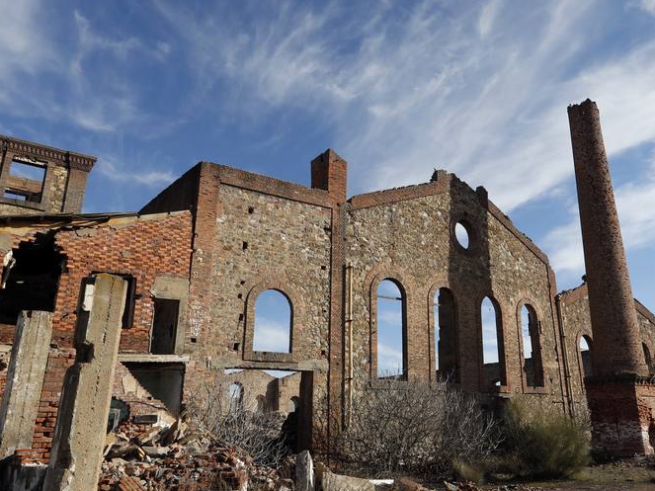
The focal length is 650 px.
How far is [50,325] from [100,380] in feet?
14.6

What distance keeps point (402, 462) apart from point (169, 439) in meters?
6.00

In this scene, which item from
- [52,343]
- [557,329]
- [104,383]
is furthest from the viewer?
[557,329]

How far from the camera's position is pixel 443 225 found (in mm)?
20023

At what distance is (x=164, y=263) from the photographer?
14.4m

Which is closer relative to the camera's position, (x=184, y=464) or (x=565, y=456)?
(x=184, y=464)

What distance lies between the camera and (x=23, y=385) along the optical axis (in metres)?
10.1

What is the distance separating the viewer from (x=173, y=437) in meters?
10.2

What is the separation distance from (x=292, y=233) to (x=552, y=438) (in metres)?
8.12

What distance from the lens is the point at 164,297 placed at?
14335mm

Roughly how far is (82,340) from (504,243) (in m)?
17.4

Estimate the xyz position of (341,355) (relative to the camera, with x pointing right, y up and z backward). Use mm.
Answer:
(418, -2737, -16388)

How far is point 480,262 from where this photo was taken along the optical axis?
68.2ft

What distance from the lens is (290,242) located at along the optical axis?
16.6 metres

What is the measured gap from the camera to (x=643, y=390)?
57.2 ft

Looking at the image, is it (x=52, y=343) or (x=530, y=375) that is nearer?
(x=52, y=343)

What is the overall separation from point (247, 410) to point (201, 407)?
3.06 ft

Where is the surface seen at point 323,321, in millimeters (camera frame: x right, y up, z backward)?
(-27, -1915, -16558)

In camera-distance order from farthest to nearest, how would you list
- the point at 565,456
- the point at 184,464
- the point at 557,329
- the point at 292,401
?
1. the point at 292,401
2. the point at 557,329
3. the point at 565,456
4. the point at 184,464

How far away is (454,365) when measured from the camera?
19.5 metres

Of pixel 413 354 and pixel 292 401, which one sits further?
pixel 292 401

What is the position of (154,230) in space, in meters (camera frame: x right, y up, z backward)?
(-3.60, 0.33, -14.30)

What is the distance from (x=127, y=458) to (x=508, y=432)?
10.5m
